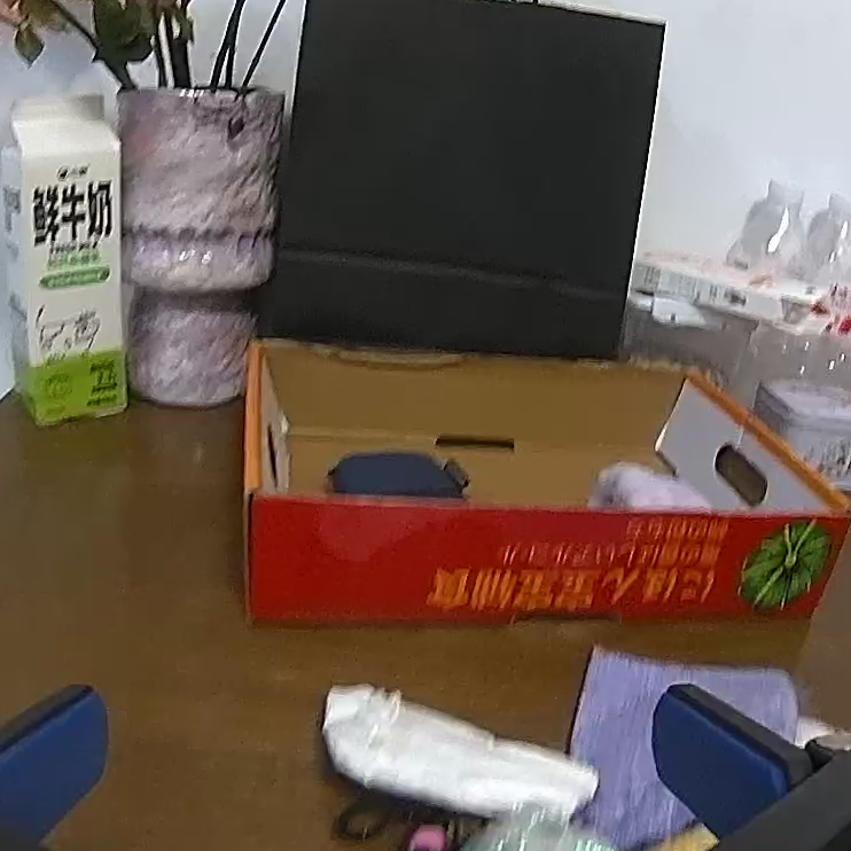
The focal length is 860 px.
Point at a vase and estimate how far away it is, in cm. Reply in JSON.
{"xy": [197, 148], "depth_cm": 54.8}
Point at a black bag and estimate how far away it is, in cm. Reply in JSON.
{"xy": [465, 169], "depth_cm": 56.6}
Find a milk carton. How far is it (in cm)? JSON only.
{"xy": [63, 195], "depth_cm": 53.1}
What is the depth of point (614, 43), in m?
0.516
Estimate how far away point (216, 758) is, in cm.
32.6
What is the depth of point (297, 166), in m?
0.569
